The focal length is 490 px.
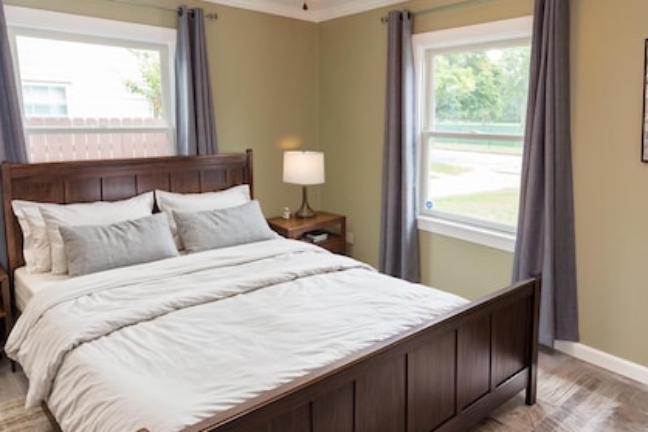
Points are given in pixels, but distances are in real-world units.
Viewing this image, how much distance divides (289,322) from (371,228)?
2318 millimetres

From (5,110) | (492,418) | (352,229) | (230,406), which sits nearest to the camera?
(230,406)

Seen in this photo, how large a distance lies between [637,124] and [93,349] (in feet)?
9.63

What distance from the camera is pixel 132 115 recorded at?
3.92 metres

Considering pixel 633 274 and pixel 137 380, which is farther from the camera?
pixel 633 274

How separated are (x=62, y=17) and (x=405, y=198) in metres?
2.71

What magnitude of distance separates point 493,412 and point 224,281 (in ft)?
5.25

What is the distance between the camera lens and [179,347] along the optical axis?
6.92 feet

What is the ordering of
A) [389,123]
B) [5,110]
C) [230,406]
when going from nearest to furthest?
1. [230,406]
2. [5,110]
3. [389,123]

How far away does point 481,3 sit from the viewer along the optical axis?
326 centimetres

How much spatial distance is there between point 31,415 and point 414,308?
2.07 m

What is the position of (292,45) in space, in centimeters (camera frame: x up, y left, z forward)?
(159, 28, 458)

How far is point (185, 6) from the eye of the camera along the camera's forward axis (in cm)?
385

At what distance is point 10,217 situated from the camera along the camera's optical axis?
10.7ft

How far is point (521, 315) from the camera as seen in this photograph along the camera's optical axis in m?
2.49

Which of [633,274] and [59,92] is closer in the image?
[633,274]

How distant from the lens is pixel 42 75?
3.57 meters

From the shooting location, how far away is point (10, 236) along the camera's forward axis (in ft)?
10.8

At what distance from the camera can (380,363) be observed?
6.07ft

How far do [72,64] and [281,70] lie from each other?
165 cm

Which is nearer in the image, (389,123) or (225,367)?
(225,367)

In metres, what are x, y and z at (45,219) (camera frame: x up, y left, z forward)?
(-0.01, 1.64, 3.20)

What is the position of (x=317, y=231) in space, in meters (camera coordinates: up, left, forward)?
(-0.14, 0.04, 4.60)
